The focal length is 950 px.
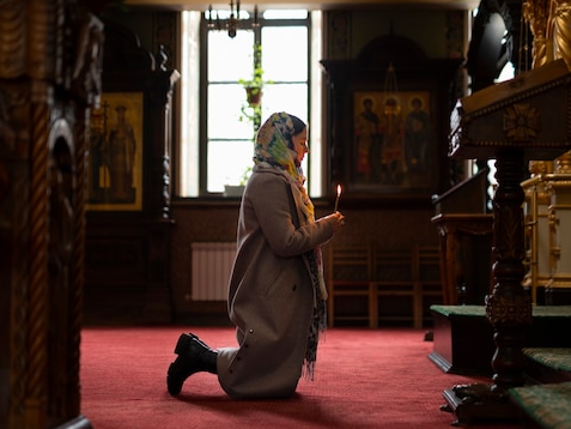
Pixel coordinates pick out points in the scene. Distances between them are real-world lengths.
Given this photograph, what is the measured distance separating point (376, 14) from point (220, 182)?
2.51 m

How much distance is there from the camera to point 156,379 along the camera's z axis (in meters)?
4.80

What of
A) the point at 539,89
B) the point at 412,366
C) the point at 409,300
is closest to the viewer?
the point at 539,89

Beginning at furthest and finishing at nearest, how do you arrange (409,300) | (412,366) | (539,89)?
(409,300) → (412,366) → (539,89)

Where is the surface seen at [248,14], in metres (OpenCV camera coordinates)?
(-0.41, -2.22, 10.65)

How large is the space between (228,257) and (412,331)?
2198 mm

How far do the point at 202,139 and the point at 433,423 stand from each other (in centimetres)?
762

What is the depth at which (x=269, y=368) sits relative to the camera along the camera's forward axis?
161 inches

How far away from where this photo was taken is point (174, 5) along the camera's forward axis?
1023 cm

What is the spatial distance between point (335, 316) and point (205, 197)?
6.31ft

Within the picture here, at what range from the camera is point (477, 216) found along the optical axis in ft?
22.5

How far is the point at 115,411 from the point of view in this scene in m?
3.64

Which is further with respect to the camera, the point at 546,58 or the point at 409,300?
the point at 409,300

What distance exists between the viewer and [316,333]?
424 centimetres

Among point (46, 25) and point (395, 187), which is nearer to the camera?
point (46, 25)

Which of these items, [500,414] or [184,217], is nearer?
[500,414]

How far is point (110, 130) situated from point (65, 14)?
786cm

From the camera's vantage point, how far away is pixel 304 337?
163 inches

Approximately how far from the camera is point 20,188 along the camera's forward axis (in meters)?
2.36

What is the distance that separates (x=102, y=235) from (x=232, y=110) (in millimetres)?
2025

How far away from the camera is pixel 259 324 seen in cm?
410

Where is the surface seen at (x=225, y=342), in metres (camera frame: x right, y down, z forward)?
(-0.48, 1.03, 7.68)

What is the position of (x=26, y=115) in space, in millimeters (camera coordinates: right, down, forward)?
(-648, -248, 2385)
